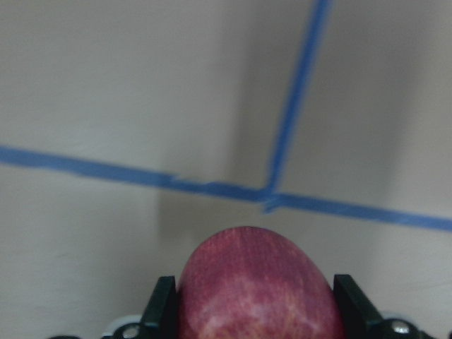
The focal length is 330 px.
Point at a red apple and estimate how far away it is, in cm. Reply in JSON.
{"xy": [250, 285], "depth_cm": 12.2}
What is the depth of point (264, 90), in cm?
20.8
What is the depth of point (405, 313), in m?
0.26
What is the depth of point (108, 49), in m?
0.19
